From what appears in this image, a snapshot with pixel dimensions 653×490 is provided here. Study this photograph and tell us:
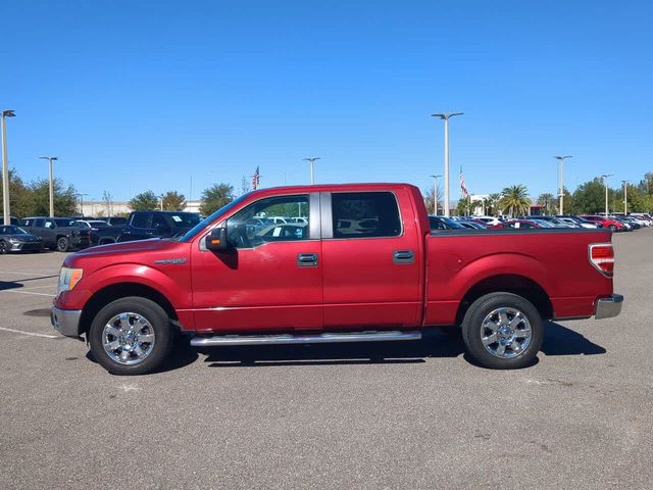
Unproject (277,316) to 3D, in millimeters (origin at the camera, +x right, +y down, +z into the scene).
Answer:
(-526, 764, 6094)

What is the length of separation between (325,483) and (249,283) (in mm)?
2704

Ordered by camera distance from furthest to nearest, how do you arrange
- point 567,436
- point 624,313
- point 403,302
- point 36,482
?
point 624,313
point 403,302
point 567,436
point 36,482

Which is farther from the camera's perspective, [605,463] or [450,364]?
[450,364]

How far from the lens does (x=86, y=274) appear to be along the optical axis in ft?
20.0

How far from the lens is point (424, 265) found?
613 centimetres

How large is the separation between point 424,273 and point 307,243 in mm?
1295

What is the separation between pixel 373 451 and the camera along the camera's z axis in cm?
420

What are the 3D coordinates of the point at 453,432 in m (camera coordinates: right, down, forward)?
(1.01, 1.49, 4.55)

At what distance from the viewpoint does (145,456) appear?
4156 mm

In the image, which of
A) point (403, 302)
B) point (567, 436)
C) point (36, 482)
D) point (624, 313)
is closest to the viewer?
point (36, 482)

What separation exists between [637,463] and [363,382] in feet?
8.56

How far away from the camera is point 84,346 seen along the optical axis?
759 cm

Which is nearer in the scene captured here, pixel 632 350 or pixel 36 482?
pixel 36 482

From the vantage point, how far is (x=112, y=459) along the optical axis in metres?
4.11

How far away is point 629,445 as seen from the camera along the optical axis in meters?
4.24

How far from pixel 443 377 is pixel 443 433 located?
1.53 m

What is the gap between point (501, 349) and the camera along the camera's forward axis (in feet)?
20.5

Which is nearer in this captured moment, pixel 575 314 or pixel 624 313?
pixel 575 314

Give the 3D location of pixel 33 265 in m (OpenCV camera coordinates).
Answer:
(-10.69, 0.76, 20.91)

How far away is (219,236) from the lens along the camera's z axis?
19.4 feet

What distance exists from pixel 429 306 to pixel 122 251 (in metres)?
3.34

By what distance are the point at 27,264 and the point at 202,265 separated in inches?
720
